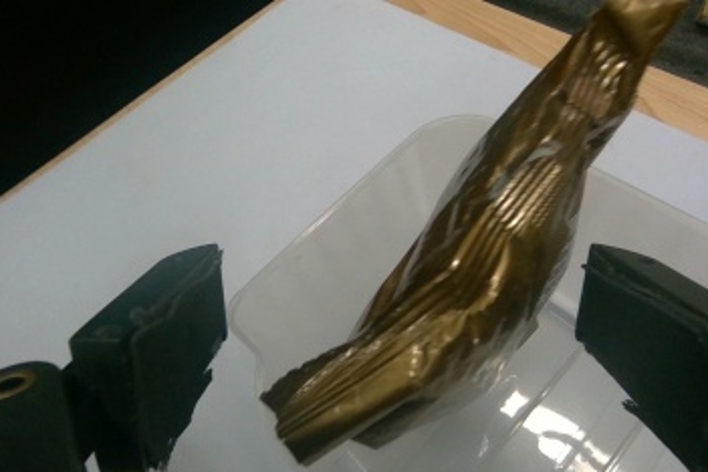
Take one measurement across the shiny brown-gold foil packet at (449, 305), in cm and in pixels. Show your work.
Actual size ≈ 7.4 cm
Edges: (320, 457), (636, 88)
Apparent size = sqrt((636 - 320)^2 + (457 - 88)^2) = 486 px
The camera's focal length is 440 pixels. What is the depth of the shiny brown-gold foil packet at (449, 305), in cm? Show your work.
Distance = focal length * actual size / apparent size = 440 * 7.4 / 486 = 6.7 cm
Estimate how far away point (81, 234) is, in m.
0.30
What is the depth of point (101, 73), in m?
0.38
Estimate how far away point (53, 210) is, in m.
0.32
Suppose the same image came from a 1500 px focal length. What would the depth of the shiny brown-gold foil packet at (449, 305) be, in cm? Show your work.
Distance = focal length * actual size / apparent size = 1500 * 7.4 / 486 = 22.8 cm
